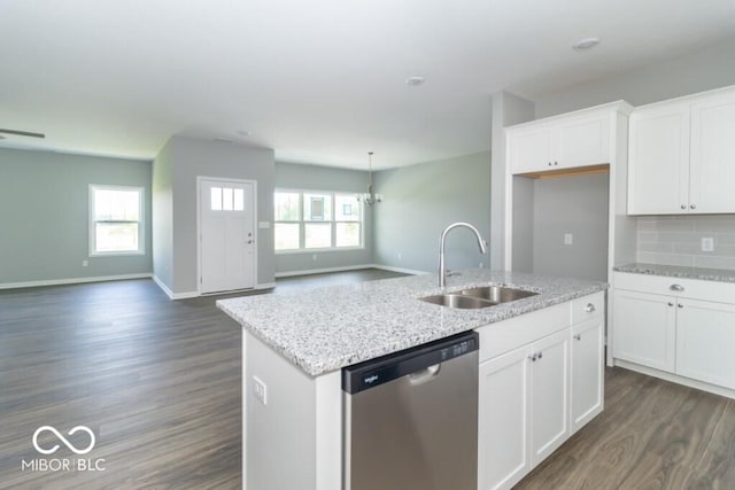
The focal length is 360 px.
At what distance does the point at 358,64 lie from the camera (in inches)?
126

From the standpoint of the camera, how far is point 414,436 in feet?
4.05

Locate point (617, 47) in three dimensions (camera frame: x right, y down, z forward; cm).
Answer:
(197, -156, 287)

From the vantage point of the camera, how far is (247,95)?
3963 mm

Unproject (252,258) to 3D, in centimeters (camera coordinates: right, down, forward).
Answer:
(-216, 26, 680)

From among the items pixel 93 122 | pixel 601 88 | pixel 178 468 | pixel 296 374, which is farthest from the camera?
pixel 93 122

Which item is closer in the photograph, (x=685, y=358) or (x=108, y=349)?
(x=685, y=358)

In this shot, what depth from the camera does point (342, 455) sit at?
108 centimetres

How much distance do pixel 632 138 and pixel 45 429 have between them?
188 inches

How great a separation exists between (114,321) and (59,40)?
3.15 m

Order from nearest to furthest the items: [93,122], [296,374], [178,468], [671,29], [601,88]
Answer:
[296,374] → [178,468] → [671,29] → [601,88] → [93,122]

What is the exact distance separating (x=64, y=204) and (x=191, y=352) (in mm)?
5856

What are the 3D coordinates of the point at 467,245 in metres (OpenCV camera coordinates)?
(2.05, 0.00, 7.43)

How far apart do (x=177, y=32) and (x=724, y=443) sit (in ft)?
14.4

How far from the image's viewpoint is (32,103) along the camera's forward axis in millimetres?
4184

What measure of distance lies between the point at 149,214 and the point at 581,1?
839 cm

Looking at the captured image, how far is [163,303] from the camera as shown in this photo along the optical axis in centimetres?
558

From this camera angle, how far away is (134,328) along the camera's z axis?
425 cm

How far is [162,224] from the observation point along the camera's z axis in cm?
672

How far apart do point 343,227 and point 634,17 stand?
7424 millimetres

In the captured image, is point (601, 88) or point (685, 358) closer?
point (685, 358)

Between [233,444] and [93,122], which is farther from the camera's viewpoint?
[93,122]

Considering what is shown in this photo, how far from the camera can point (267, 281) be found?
7004mm
